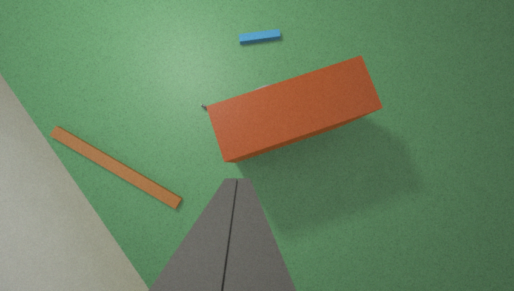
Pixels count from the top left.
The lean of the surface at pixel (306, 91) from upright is 90°.
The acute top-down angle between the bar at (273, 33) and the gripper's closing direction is 8°.
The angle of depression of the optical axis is 85°.
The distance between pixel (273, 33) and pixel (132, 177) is 35.5 centimetres.
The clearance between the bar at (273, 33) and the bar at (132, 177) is 29.2 centimetres.
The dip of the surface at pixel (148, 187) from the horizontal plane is 0°.
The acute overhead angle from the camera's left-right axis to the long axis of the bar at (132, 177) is 29°.
